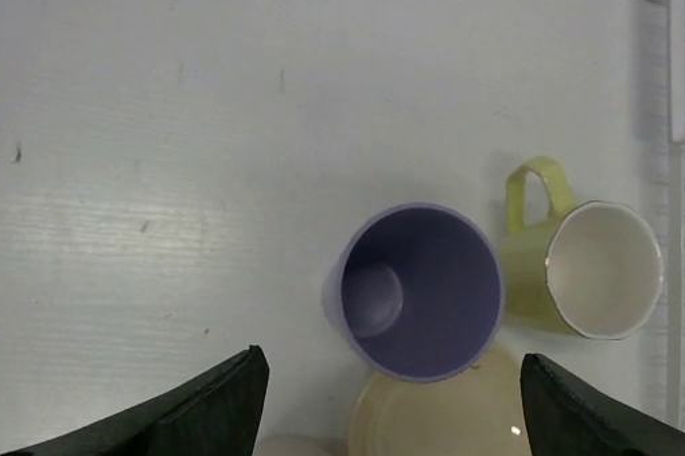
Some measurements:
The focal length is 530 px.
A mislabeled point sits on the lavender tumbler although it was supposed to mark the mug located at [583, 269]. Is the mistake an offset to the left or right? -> left
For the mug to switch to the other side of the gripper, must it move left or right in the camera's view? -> left
